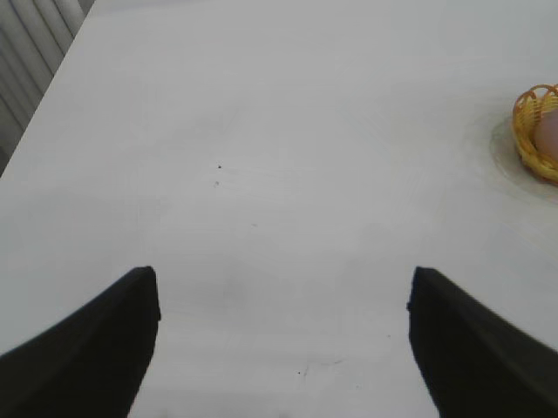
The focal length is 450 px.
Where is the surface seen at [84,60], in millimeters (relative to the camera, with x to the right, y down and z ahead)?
(-224, -154, 508)

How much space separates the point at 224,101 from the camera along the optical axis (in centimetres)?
47.3

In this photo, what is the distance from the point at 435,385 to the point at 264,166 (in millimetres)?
327

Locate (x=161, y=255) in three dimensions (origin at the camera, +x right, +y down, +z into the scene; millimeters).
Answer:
(-99, 47, 364)

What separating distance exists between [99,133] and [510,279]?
388mm

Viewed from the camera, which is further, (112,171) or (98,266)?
(112,171)

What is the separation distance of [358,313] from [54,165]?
302 millimetres

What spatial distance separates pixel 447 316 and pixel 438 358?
0.013 metres

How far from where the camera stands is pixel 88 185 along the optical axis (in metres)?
0.404

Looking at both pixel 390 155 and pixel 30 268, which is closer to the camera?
pixel 30 268

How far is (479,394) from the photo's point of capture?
0.085 m

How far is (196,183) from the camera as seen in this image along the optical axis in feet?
1.340

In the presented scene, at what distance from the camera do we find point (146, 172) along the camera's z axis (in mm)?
414

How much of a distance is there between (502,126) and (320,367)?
0.312 meters

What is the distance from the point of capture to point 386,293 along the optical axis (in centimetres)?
34.6

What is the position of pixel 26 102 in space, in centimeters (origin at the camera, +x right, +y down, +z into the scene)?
(-38.2, -14.1, 67.2)

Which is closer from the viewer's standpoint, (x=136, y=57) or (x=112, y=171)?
(x=112, y=171)

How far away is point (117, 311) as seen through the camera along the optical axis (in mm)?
96

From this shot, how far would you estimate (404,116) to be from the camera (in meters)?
0.466

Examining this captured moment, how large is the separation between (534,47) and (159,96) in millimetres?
441

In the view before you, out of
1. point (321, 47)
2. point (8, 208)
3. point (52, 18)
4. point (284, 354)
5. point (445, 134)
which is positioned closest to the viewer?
point (284, 354)

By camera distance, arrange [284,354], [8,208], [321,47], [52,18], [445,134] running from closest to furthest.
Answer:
1. [284,354]
2. [8,208]
3. [445,134]
4. [321,47]
5. [52,18]

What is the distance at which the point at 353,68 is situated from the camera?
0.512m
